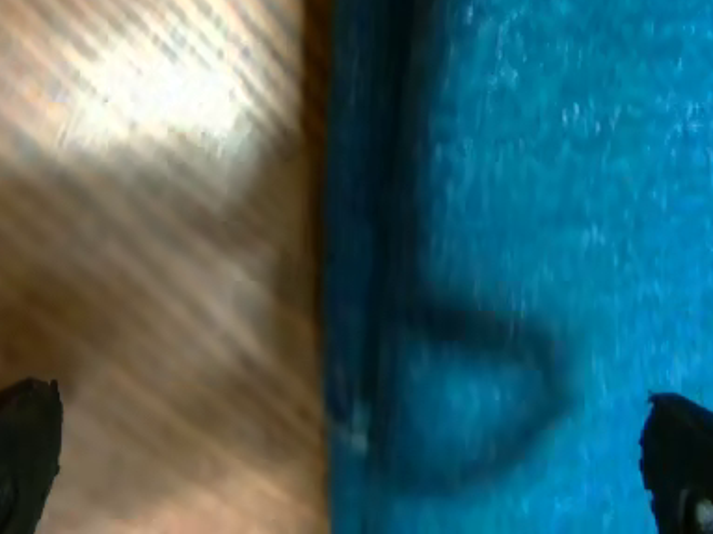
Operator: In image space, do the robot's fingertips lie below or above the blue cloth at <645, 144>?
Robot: below
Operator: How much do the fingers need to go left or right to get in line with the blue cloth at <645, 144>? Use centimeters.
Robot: 4.9 centimeters right
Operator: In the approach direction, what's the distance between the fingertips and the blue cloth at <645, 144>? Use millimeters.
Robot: 21 millimeters
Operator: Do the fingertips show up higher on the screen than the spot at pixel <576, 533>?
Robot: yes
